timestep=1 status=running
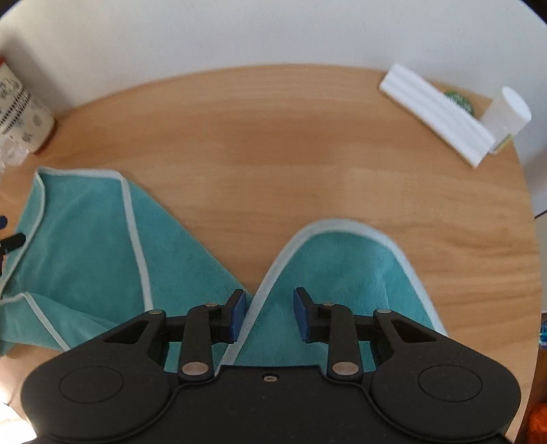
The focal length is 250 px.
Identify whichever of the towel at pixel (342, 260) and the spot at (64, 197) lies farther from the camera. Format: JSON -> {"value": "spot at (64, 197)"}
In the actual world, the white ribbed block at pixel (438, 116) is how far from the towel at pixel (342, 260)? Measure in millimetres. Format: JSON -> {"value_mm": 176}
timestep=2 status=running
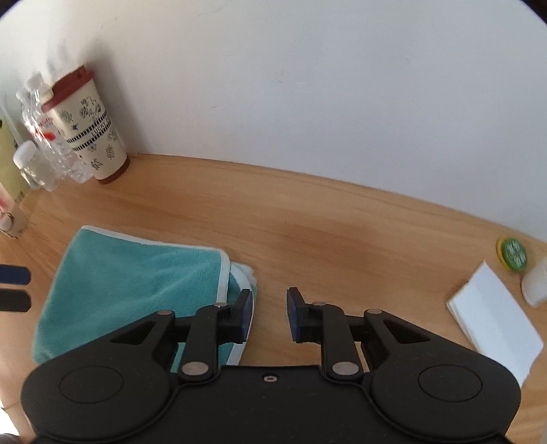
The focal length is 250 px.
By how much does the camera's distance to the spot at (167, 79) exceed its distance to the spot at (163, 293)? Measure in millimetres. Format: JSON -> {"value_mm": 36}
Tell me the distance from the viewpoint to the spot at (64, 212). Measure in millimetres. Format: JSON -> {"value_mm": 352}
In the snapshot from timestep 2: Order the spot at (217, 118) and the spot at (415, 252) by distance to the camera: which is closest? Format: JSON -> {"value": "spot at (415, 252)"}
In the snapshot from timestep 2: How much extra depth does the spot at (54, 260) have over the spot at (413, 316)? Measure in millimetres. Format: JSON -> {"value_mm": 103}
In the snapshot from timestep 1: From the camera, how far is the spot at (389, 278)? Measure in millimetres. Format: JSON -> {"value_mm": 166}
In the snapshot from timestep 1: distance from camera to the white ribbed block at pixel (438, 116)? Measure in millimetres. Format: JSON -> {"value_mm": 196}
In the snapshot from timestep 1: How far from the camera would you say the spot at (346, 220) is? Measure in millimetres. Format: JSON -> {"value_mm": 184}
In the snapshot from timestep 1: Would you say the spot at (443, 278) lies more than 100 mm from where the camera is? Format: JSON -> {"value": true}
